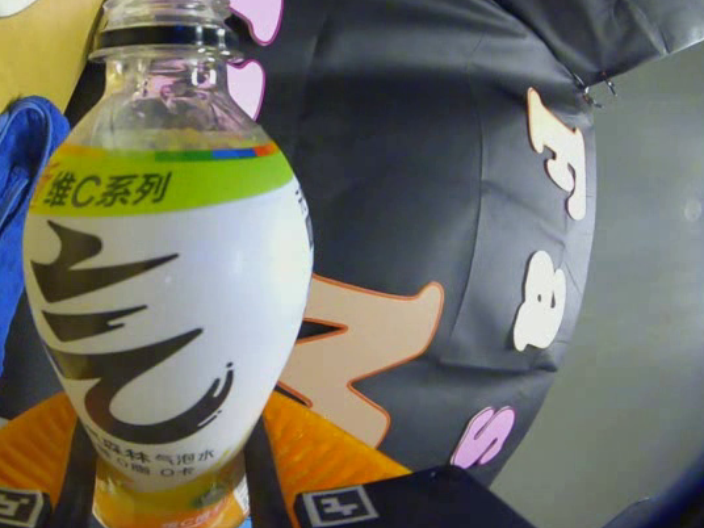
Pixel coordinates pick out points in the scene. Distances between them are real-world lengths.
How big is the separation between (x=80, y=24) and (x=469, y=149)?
0.75 m

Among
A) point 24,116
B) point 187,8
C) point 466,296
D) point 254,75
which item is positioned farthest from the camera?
point 466,296

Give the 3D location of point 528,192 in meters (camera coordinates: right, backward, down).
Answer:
(0.451, -0.979, -0.168)

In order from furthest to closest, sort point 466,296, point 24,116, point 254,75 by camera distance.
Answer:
point 466,296 > point 254,75 > point 24,116

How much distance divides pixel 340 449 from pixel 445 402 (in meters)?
0.78

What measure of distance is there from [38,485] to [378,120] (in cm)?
75.4

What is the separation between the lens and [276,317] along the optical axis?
7.4 centimetres

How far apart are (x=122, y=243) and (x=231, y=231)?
17 mm

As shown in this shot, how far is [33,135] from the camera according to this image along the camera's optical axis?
0.26 meters

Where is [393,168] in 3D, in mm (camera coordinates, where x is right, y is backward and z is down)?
(78, -724, -180)

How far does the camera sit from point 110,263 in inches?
2.15

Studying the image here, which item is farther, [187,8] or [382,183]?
[382,183]

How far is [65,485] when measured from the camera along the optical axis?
6.4 cm

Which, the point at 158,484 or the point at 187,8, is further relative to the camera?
the point at 158,484

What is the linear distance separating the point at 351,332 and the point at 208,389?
0.59 meters

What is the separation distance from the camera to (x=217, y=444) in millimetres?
84

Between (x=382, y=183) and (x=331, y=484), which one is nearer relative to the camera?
(x=331, y=484)

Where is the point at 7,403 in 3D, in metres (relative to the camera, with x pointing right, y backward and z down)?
(-0.403, -0.385, 0.231)

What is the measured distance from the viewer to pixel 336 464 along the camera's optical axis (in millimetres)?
94

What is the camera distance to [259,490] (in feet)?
0.27

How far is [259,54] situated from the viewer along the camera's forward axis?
2.007 feet

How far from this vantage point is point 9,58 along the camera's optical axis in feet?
0.68

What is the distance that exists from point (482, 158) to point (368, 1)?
438mm
